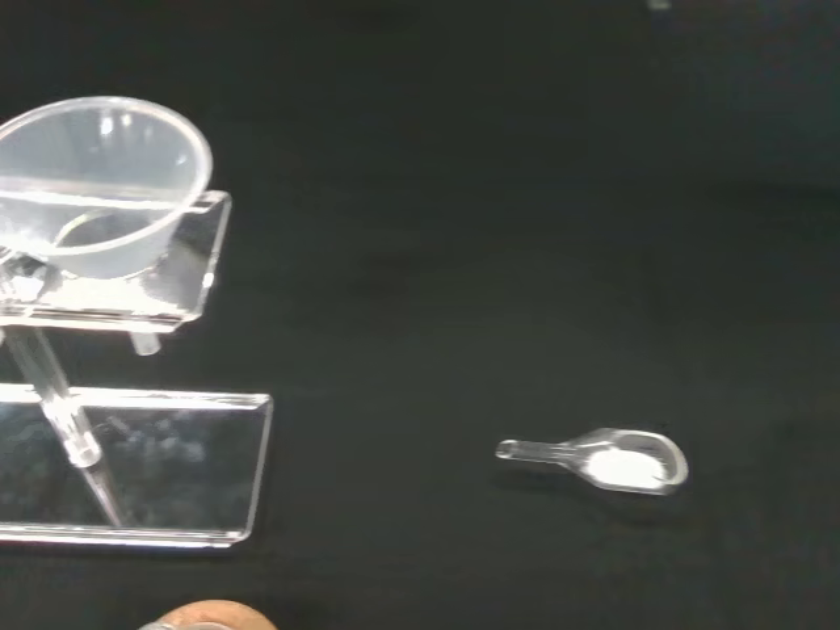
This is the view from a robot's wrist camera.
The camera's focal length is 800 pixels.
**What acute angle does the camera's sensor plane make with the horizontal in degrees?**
Around 41°

